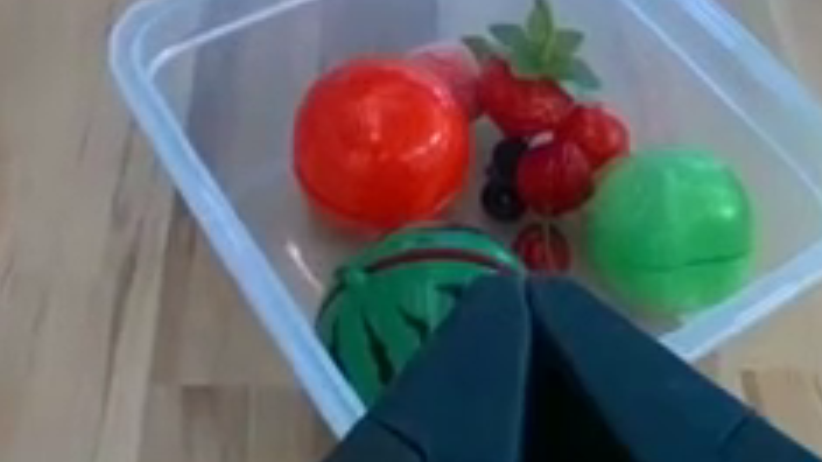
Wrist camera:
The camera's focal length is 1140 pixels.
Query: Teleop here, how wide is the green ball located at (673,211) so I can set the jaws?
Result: 2 inches.
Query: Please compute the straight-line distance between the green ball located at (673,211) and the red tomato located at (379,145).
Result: 4 inches.
